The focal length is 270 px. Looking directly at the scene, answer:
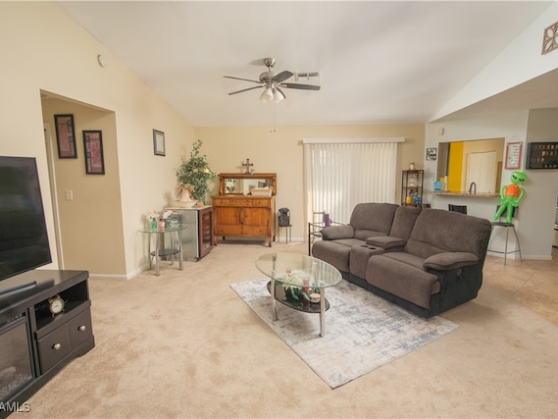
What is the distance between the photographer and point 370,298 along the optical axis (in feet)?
9.41

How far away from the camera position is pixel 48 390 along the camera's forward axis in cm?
165

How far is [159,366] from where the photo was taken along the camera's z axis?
1.86m

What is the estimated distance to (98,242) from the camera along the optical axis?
3309mm

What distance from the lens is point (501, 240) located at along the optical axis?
4310mm

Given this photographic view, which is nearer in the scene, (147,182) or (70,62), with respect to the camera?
(70,62)

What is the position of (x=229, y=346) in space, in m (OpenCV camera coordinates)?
(-0.38, 1.06, 2.08)

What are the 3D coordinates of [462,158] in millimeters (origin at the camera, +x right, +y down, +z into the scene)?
(3961, -1103, 5873)

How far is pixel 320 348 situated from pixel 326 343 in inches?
3.2

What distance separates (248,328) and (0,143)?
2.29 m

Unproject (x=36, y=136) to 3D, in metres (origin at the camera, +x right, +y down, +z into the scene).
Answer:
(-1.92, -0.57, 2.11)

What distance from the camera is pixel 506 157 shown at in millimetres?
4177

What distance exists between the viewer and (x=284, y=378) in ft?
5.77

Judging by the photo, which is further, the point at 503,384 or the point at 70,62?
the point at 70,62

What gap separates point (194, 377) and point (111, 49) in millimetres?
3384

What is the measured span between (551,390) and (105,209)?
424cm

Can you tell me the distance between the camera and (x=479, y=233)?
2.59 meters

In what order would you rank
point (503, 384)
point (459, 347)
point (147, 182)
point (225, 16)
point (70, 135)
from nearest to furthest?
1. point (503, 384)
2. point (459, 347)
3. point (225, 16)
4. point (70, 135)
5. point (147, 182)

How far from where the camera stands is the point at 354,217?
13.2ft

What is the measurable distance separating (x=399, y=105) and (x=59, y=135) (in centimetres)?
481

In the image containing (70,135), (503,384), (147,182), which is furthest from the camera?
(147,182)

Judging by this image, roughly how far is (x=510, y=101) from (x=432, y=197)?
1937mm

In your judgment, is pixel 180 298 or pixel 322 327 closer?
pixel 322 327
